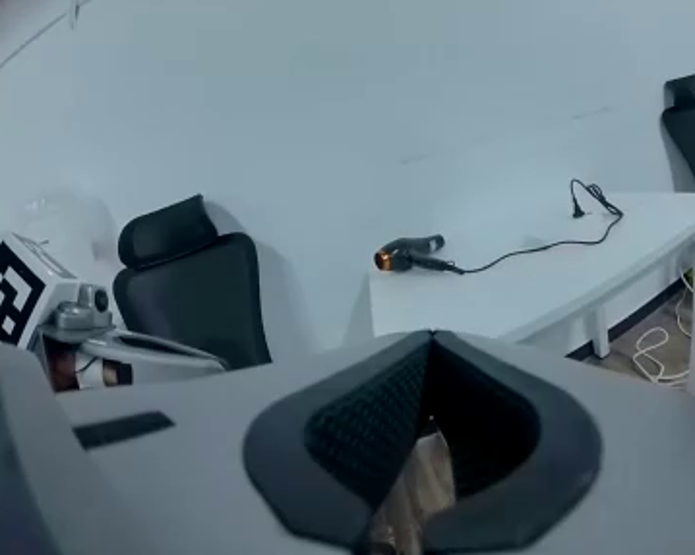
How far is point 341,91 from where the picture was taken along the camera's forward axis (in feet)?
2.74

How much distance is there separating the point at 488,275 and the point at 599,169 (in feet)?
2.77

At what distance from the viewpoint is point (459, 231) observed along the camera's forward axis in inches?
37.04

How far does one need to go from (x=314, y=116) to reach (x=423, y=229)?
51.4cm

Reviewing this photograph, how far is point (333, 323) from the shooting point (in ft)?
3.48

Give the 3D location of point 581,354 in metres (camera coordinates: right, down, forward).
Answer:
(1.000, 0.419, 1.070)

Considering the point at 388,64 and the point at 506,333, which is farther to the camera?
the point at 388,64

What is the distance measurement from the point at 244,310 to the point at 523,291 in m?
0.75

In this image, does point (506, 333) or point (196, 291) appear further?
point (196, 291)

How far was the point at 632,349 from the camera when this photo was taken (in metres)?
0.94

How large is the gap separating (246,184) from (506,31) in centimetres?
109.2

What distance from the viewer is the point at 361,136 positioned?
34.32 inches

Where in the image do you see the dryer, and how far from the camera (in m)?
[405, 256], 0.796 m

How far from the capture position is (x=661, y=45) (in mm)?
588

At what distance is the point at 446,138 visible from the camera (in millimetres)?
853

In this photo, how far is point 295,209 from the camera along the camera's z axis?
0.96 meters

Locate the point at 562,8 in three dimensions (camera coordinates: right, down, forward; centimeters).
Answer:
(82.5, -108.6, 63.8)
